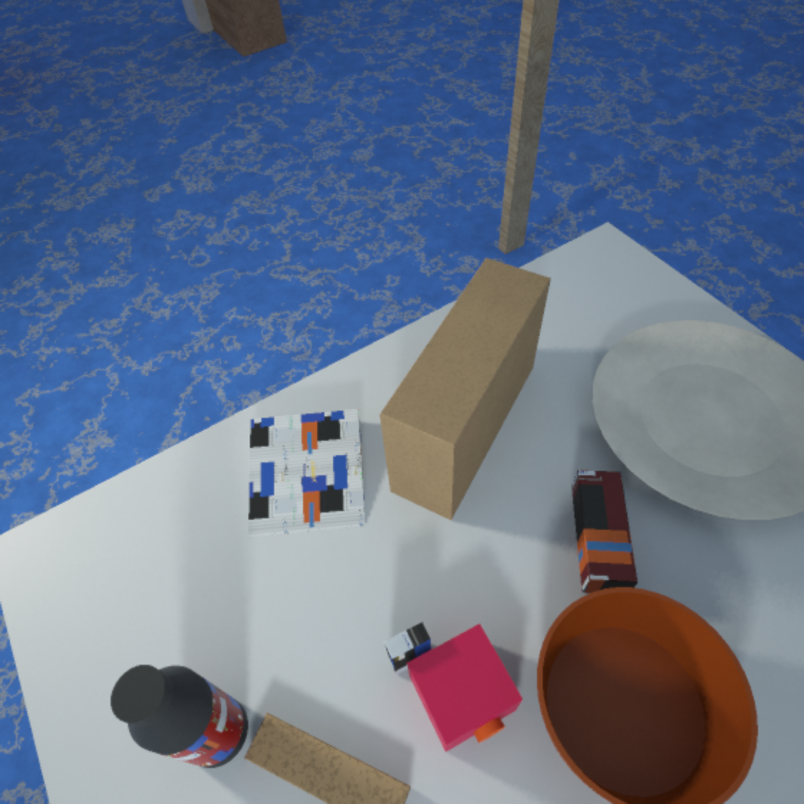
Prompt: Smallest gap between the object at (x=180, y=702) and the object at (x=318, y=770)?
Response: 1 centimeter

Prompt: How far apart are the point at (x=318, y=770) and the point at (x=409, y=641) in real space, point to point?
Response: 11 centimeters

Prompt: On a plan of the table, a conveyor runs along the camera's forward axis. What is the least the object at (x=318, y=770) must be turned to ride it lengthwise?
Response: 62°

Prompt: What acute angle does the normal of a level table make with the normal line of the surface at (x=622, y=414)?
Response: 16°

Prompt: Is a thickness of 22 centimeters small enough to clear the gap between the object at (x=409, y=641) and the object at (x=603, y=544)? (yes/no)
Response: no

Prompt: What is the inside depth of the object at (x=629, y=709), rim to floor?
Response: 5 centimeters

